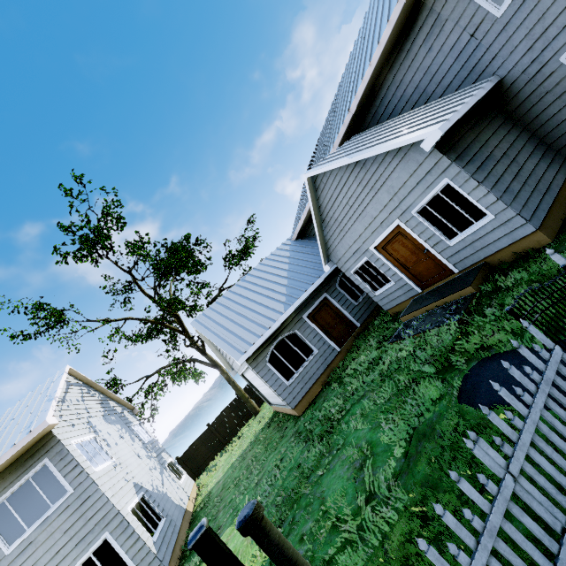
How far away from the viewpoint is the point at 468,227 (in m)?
6.98

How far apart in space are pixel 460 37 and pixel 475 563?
10069 millimetres

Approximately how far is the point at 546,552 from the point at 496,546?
3.11 ft

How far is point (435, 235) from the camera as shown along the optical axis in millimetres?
7688

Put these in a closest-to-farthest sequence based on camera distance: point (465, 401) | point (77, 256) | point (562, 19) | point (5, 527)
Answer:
point (465, 401) < point (562, 19) < point (5, 527) < point (77, 256)

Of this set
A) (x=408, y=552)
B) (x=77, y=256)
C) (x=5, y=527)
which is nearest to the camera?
(x=408, y=552)

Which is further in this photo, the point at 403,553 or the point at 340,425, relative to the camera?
the point at 340,425

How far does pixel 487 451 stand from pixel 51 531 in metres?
12.2

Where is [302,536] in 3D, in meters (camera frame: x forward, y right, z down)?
(5.24, 0.35, 4.69)

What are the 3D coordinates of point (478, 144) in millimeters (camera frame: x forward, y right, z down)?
(6629, 4568, -3242)

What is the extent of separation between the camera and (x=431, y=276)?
876 cm

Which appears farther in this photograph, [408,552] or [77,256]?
[77,256]

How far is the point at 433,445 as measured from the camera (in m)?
4.56

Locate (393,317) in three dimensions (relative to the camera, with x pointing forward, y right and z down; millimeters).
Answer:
(11086, 4313, 1368)

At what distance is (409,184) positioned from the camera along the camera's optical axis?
7234 mm

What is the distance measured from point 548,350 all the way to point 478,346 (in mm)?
1417

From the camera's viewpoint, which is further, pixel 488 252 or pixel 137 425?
pixel 137 425

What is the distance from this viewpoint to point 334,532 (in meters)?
4.71

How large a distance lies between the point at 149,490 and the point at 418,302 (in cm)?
1307

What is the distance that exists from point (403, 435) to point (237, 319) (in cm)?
930

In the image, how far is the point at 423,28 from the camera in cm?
745

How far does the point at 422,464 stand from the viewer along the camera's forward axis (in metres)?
4.41

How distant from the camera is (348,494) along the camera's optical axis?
5145 millimetres
